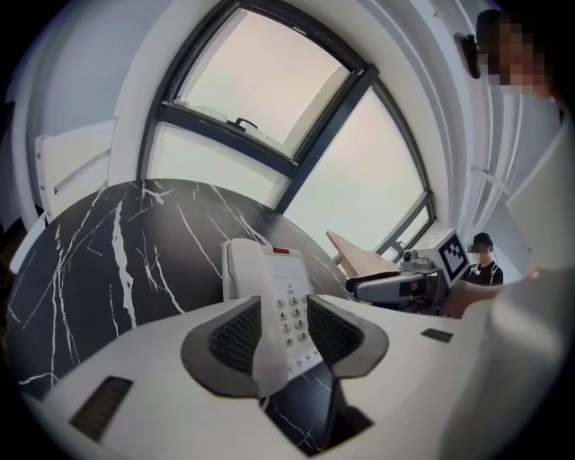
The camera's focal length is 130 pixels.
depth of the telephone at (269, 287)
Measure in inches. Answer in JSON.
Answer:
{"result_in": 6.4}
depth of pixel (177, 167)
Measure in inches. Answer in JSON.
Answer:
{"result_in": 25.7}
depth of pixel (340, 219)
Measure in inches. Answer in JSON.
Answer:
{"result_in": 47.8}
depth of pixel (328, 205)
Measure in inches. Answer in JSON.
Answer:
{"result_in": 42.7}
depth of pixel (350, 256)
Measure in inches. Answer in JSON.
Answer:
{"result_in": 23.9}
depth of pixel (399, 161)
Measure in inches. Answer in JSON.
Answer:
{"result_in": 38.4}
